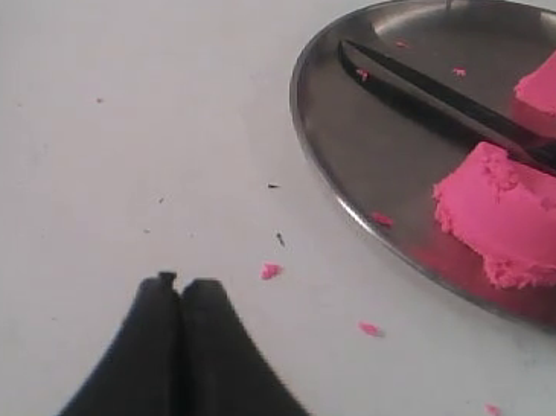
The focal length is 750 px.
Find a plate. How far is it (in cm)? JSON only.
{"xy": [381, 160], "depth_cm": 36.9}
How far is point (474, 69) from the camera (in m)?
0.444
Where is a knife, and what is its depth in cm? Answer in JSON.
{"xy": [433, 99], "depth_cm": 41.5}
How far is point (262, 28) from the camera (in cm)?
46.2
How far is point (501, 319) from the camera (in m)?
0.301
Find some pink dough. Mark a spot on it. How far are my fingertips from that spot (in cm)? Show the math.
Where the fingertips would meet: at (182, 333), depth ~ 12.0 cm
Pink dough: at (536, 229), depth ~ 30.6 cm
Ahead = object depth - fingertip depth = 30.6 - 12.0 = 18.6 cm
Right of the fingertips ~ 14.6 cm
Down from the fingertips ~ 0.7 cm
Total distance = sqrt(ahead**2 + right**2 + down**2) = sqrt(18.6**2 + 14.6**2 + 0.7**2) = 23.7 cm
